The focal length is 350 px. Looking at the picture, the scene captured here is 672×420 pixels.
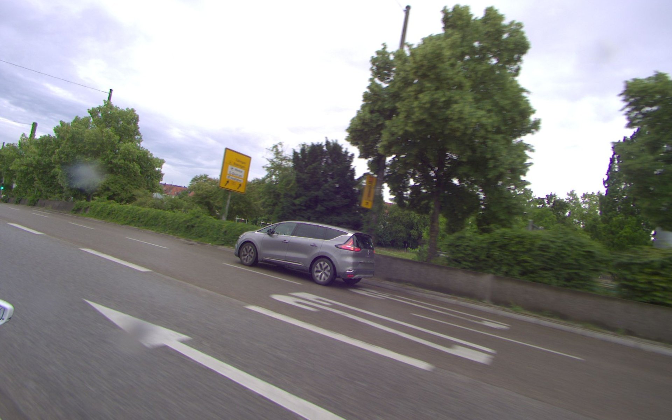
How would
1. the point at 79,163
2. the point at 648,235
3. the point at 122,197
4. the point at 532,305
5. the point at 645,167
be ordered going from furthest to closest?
the point at 648,235 > the point at 79,163 > the point at 122,197 > the point at 645,167 > the point at 532,305

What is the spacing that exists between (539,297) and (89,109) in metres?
34.7

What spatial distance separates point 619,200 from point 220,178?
40.4 metres

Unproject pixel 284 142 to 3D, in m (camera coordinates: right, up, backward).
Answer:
(-2.70, 3.79, -17.71)

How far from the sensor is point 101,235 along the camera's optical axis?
13.4m

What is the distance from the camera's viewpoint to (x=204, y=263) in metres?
9.89

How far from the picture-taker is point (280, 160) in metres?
17.6

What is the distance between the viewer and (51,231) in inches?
461

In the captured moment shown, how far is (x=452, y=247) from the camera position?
11.6m

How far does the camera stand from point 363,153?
15.4 m

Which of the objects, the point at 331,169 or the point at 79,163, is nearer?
the point at 331,169

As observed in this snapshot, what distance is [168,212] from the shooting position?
19518 mm

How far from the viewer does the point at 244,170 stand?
18.6 m

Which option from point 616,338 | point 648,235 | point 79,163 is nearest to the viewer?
point 616,338

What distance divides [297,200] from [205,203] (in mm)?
7169

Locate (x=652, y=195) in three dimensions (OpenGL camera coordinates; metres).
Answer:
(10.20, 0.75, -11.17)

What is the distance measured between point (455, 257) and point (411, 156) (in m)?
3.75

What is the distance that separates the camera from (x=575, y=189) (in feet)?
227

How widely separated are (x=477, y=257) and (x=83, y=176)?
33.5 metres

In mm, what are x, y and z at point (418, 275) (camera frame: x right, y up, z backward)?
(2679, -1807, -11462)

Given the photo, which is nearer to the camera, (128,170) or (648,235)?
(128,170)

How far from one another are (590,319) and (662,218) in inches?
193

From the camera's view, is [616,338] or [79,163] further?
[79,163]
